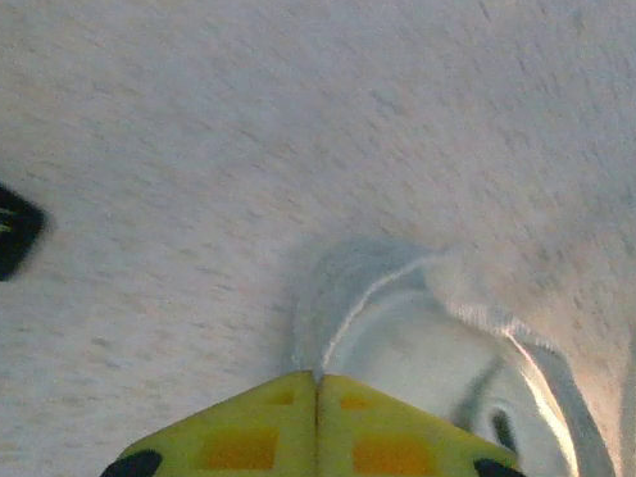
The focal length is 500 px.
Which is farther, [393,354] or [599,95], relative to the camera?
[599,95]

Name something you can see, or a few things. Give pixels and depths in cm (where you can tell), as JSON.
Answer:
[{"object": "shoe", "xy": [464, 369], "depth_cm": 17.1}, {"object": "off-white lace", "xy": [350, 299]}]

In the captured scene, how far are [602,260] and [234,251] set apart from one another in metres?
0.167

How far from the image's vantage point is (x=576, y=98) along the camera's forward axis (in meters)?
0.239

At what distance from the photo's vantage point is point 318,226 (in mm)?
229

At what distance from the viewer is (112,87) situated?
0.238m

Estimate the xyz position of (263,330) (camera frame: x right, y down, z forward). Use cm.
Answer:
(-2.4, 4.0, 22.1)

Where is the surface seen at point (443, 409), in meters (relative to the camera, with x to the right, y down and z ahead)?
(0.041, 0.056, 0.167)

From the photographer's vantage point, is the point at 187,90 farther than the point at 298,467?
Yes

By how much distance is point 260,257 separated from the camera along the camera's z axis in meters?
0.226

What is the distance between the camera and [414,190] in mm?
232

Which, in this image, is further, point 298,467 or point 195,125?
point 195,125

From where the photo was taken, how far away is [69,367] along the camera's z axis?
8.58 inches

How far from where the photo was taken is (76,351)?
21.9 cm

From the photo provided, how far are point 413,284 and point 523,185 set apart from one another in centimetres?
7.1

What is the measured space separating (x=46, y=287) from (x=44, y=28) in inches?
5.11

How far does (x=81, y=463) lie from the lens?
0.212 meters

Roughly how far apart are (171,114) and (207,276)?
80mm
